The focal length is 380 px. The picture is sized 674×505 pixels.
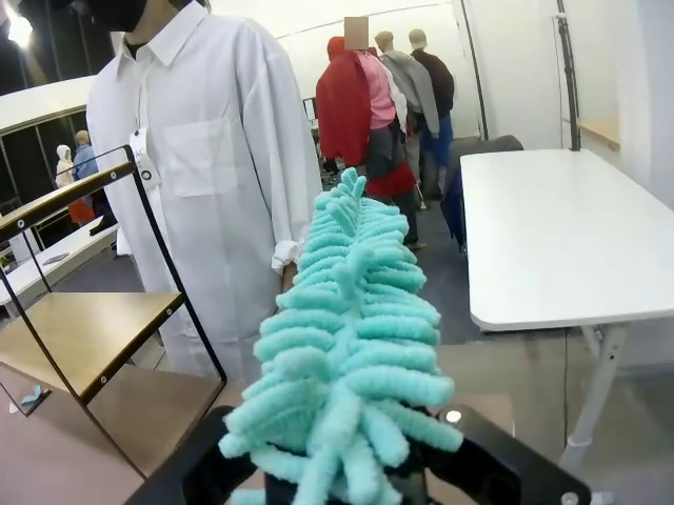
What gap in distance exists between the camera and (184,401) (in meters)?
0.51

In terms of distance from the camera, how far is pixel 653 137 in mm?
891

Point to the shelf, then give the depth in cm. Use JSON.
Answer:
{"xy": [85, 326], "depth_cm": 43.8}

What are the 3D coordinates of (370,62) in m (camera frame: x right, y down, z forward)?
(0.194, -1.205, 2.065)

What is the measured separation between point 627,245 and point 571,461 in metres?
0.52

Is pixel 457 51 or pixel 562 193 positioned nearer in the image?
pixel 562 193

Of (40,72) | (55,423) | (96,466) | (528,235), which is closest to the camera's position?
(96,466)

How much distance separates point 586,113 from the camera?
2.72 metres

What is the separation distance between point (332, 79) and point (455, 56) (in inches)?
135.24

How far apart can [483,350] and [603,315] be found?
1184mm

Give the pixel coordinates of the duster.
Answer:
(354, 337)

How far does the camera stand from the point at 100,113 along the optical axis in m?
0.62

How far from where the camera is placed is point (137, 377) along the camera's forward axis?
0.59 metres

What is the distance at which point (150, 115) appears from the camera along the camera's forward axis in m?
0.59

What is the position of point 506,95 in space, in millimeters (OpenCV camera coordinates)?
(1550, -1543, 3031)

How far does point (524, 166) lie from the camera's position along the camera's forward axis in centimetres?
120.8

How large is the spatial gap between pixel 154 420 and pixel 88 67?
7.15 meters

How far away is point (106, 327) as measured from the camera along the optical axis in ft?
1.38

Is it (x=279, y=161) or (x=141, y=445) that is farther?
(x=279, y=161)
